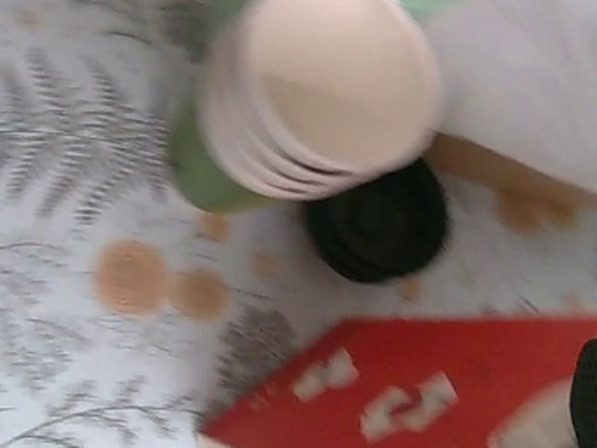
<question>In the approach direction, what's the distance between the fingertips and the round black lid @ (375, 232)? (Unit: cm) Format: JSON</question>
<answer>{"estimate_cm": 27.3}</answer>
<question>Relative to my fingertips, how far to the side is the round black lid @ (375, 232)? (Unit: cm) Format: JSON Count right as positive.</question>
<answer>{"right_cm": 8.6}</answer>
